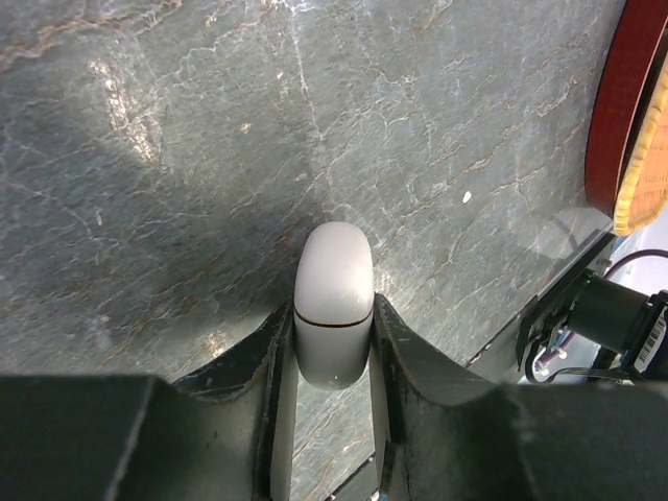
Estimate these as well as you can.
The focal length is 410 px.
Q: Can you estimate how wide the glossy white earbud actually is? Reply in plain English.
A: Roughly 2 cm.
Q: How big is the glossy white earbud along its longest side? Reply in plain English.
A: Roughly 5 cm.
